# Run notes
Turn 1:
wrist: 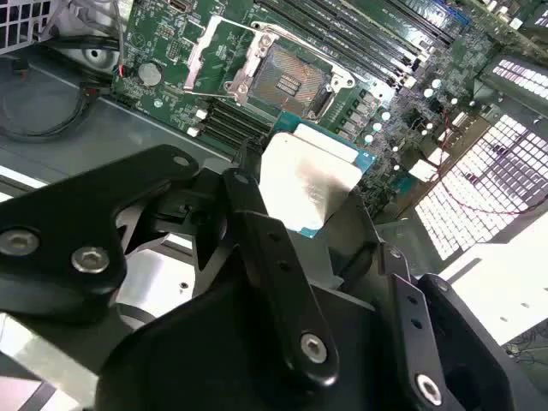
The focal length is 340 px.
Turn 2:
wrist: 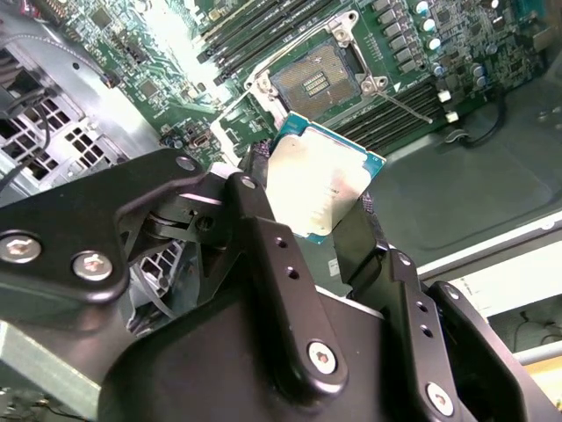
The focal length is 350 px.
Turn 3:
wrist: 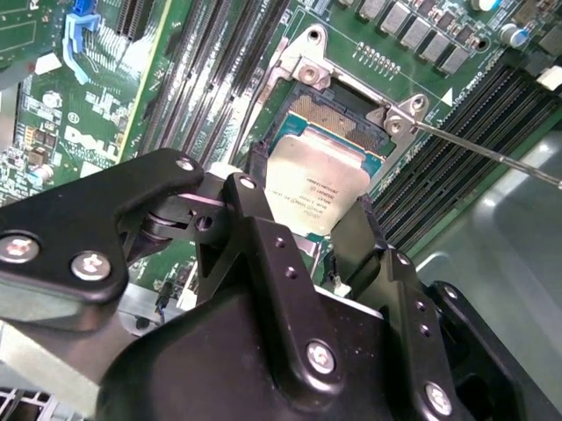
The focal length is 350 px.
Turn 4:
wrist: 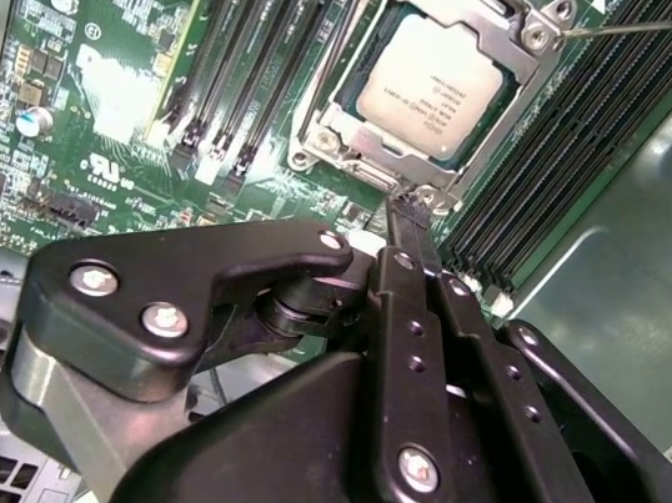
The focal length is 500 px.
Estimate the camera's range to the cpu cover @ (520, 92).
7.2 inches
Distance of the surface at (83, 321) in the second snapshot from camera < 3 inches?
yes
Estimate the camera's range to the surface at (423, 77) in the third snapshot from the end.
11.0 inches
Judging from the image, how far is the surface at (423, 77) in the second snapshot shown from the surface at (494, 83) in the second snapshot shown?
2.4 inches
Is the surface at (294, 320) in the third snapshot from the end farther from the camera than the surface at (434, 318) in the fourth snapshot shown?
no
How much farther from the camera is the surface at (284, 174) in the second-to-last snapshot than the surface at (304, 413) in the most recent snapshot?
2.8 inches
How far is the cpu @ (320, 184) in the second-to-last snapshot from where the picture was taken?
5.7 inches
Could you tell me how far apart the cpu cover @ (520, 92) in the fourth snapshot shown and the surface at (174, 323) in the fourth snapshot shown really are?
6.3 inches
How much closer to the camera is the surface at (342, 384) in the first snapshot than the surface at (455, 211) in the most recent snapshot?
5.5 inches
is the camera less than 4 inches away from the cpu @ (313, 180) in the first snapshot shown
no
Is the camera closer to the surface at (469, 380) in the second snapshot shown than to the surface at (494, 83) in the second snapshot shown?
yes
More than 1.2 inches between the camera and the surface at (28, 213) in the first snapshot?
yes
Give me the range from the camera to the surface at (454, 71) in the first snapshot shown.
11.6 inches
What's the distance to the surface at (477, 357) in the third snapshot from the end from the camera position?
3.8 inches
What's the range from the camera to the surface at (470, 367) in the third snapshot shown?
3.8 inches
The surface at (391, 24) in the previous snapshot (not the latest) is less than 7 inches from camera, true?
yes
